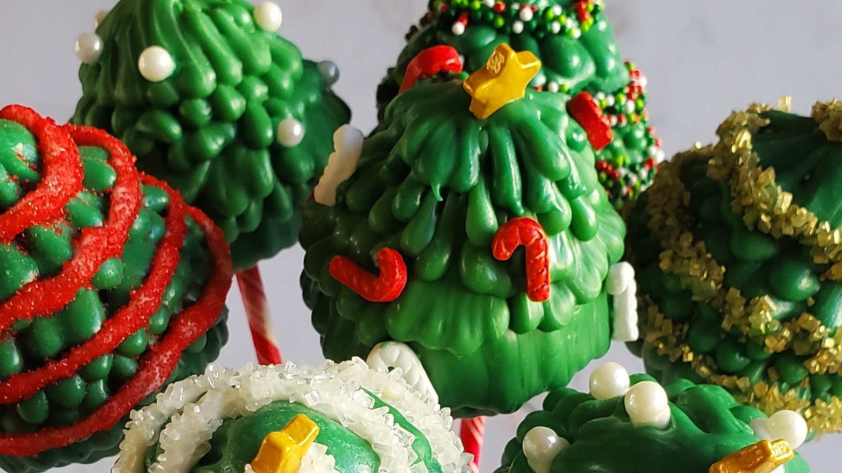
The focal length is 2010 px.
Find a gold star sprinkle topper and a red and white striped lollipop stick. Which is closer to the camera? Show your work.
Gold star sprinkle topper: pixel (276, 461), depth ≈ 21.2 cm
Red and white striped lollipop stick: pixel (259, 316), depth ≈ 31.1 cm
Depths: 21.2 < 31.1
Closer: gold star sprinkle topper
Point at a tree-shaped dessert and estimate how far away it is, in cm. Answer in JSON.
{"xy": [40, 288], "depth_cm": 24.7}
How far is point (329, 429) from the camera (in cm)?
22.5
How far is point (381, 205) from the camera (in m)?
0.25
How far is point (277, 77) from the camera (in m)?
0.28
